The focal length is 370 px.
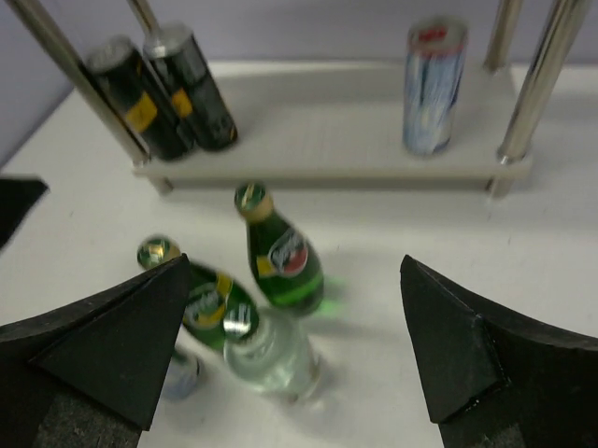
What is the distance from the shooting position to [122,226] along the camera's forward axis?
526mm

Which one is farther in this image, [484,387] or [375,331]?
[375,331]

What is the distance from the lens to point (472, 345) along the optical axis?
0.083 m

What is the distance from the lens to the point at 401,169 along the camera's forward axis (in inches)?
16.29

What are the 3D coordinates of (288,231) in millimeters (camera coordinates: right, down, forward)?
(-15, 8, 304)

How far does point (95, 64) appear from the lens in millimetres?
371

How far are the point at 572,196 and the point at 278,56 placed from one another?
52.2cm

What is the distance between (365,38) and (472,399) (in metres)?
0.624

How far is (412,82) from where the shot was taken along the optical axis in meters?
0.344

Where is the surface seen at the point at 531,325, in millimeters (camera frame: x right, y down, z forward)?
(50, 23, 80)

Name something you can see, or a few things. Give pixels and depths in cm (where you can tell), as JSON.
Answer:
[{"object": "clear bottle", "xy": [271, 351]}, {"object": "green bottle", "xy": [280, 252], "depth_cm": 30.5}]

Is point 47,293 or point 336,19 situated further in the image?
point 336,19

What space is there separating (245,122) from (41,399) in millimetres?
468

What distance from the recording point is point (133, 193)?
21.95 inches

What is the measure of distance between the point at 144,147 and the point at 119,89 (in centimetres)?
10.9

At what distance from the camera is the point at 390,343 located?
37.2cm

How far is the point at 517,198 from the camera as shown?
437 millimetres

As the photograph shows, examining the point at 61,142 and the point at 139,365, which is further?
the point at 61,142
